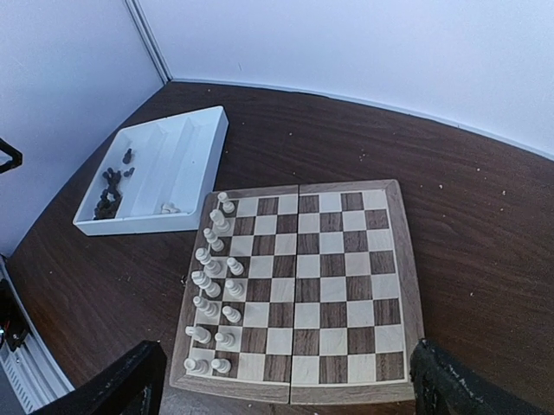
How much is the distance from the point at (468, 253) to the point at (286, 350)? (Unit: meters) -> 0.265
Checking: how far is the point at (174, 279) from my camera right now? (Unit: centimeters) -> 39.5
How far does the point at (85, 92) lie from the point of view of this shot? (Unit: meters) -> 0.620
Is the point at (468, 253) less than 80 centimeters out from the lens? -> Yep
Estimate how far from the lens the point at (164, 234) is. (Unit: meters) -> 0.447
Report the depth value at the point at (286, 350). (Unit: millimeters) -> 289
